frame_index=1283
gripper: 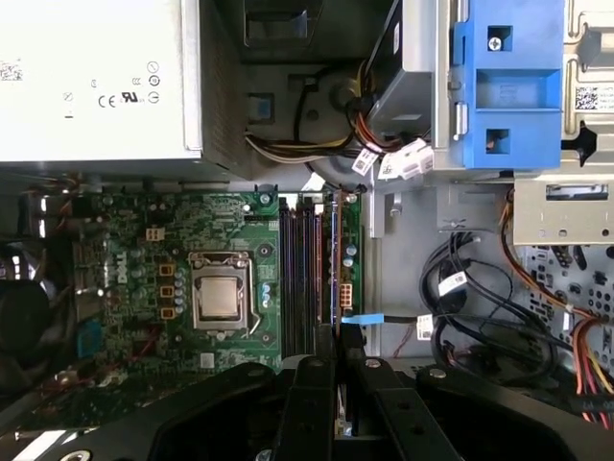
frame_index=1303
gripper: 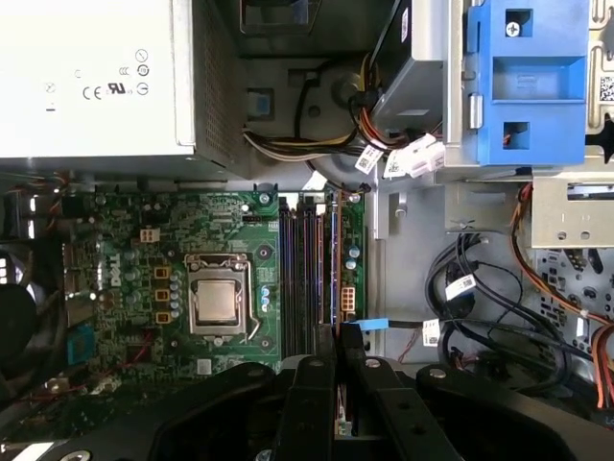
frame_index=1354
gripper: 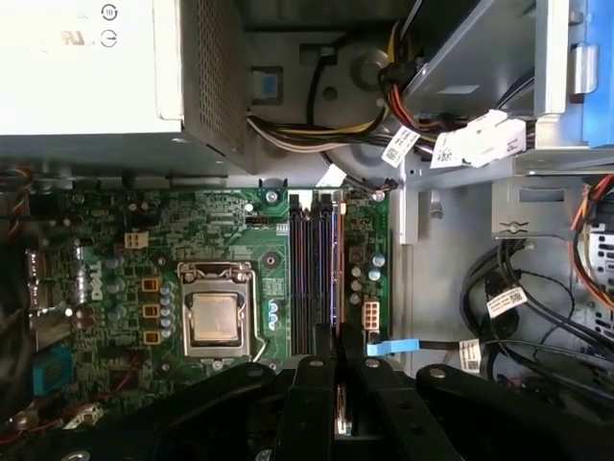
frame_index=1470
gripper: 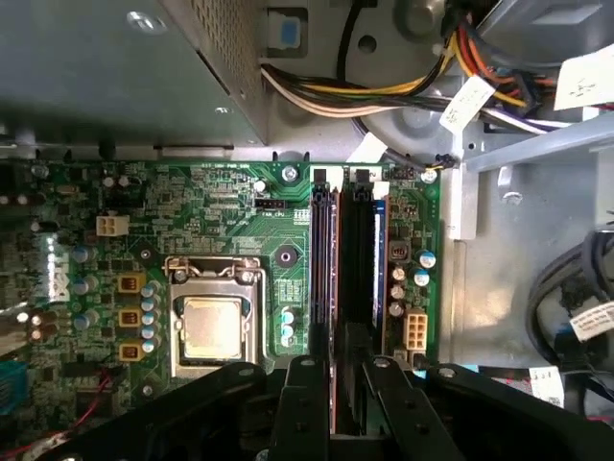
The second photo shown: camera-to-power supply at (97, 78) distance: 16 centimeters
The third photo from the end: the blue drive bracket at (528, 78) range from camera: 15 centimeters
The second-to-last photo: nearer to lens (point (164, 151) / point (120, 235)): point (164, 151)
